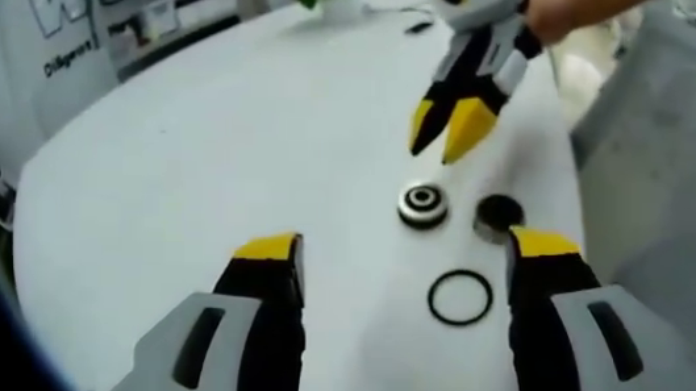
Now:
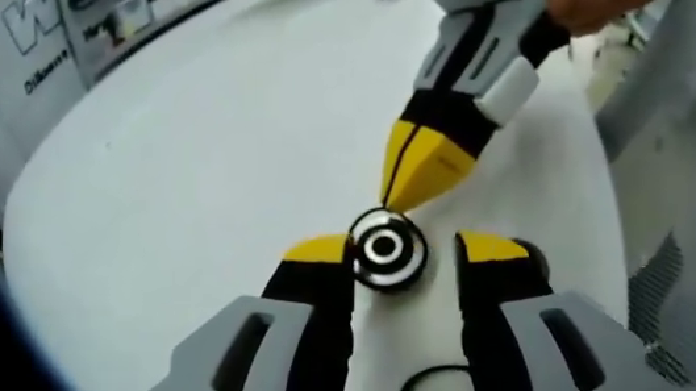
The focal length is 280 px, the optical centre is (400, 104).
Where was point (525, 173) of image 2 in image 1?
[510, 164]
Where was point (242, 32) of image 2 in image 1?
[284, 50]
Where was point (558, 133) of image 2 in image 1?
[537, 141]
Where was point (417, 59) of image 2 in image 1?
hidden
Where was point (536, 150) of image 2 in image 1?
[519, 151]
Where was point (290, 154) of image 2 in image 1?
[344, 145]
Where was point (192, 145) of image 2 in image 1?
[256, 135]
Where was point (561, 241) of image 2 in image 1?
[532, 206]
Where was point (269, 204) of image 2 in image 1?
[330, 176]
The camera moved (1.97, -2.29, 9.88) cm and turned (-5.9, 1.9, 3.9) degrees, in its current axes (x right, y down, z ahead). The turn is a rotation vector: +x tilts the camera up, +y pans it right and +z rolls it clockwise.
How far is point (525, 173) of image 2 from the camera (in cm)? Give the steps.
Match in image 1: (510, 164)
Lens distortion: too large to triangulate
Estimated depth: about 18.2 cm
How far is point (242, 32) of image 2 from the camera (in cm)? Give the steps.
Match in image 1: (284, 50)
Lens distortion: too large to triangulate
Estimated depth: about 52.5 cm
